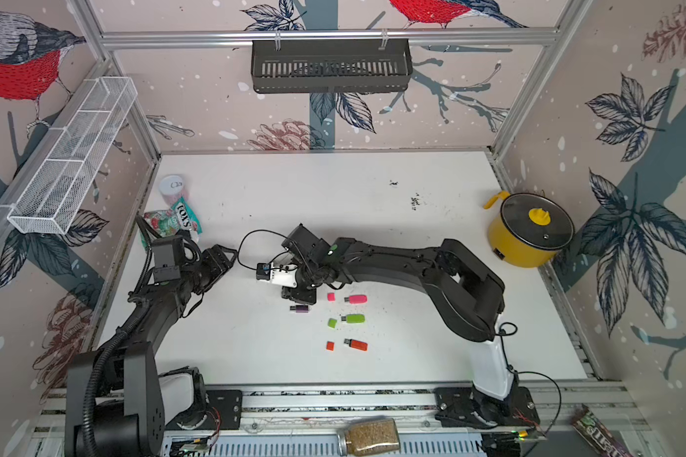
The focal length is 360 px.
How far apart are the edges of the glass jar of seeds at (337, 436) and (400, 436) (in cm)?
11.8
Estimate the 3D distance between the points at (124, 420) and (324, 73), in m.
0.918
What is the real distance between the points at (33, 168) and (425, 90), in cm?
101.3
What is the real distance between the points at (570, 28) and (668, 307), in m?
0.669
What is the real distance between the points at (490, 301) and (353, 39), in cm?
68.2
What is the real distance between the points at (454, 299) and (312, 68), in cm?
78.1
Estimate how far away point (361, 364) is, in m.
0.812
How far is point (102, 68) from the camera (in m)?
0.952
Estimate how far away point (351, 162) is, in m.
1.256
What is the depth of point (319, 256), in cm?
72.9
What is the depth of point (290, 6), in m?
0.918
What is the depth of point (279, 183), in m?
1.148
